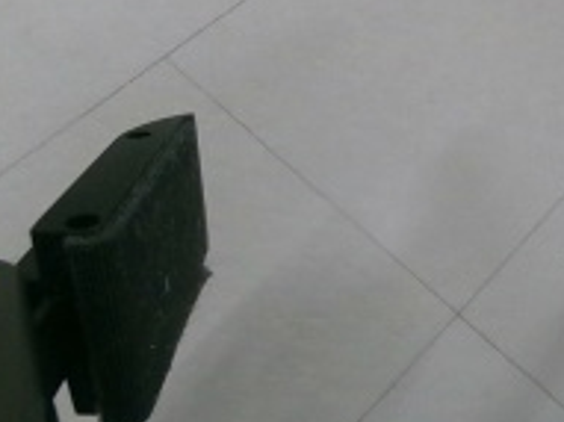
Input: Along the optical axis, what's the offset from the surface at (28, 352) to the surface at (355, 154), in inches? Roughly is fine. Don't use digits.
Output: three inches
Input: Can you tell how far the surface at (1, 278) is from the camera, in inches? Roughly is fine. Don't use digits.
Output: three inches
Input: Estimate the distance from the camera to the surface at (417, 72). Answer in inches. Roughly is fine. Don't use digits.
Output: six inches
Input: Which of the surface at (323, 308) and the surface at (488, 75) is at the greater distance from the camera?
Output: the surface at (488, 75)
